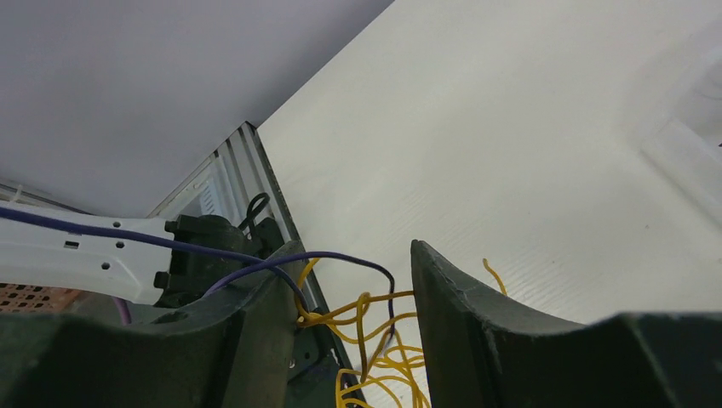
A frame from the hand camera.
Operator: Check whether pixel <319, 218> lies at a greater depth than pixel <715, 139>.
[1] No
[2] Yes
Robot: 2
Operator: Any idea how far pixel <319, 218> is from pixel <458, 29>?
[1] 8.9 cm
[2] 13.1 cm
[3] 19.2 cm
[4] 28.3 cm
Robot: 4
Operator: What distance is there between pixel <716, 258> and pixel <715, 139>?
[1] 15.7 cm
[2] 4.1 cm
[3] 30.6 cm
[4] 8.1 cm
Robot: 4
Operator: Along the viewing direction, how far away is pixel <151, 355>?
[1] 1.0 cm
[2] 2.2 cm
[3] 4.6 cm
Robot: 3
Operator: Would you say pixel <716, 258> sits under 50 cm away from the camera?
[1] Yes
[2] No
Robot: 1
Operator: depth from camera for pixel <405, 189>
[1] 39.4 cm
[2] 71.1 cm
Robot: 1
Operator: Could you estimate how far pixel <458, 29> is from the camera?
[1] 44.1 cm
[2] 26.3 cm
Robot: 1
